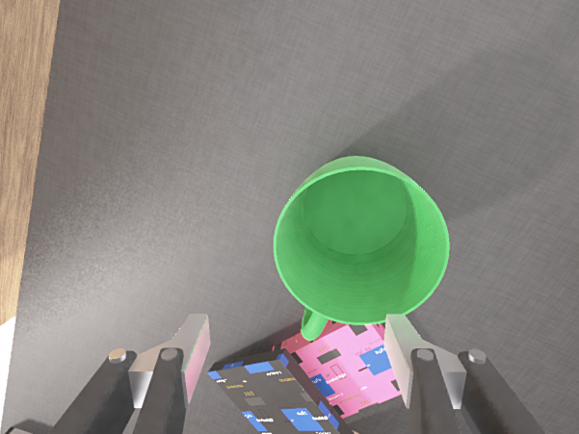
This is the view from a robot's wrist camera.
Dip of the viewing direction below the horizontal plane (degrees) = 68
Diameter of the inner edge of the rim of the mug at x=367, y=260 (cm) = 8.5
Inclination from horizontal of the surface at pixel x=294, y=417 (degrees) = 20
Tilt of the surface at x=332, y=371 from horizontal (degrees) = 0
